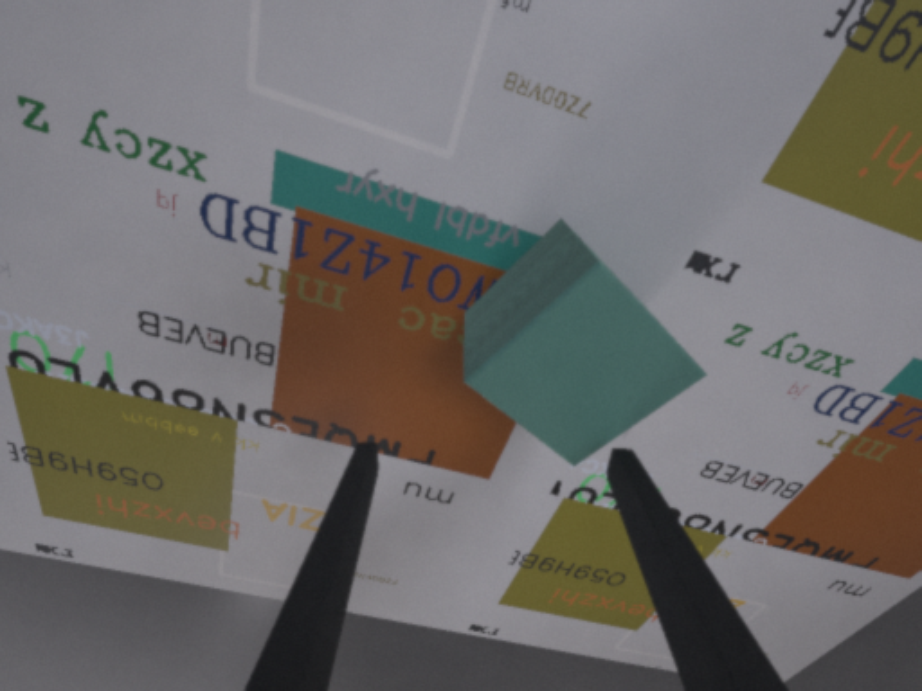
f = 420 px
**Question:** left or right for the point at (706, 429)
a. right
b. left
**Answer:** a.

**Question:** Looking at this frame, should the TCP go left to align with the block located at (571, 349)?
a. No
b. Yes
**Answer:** a.

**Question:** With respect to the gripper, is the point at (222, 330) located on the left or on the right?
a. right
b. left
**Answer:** b.

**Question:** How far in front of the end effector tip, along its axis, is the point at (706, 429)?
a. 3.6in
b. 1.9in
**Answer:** b.

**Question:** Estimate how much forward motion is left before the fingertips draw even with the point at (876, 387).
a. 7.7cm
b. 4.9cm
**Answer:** b.

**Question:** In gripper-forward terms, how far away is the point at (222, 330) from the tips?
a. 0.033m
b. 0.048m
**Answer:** b.

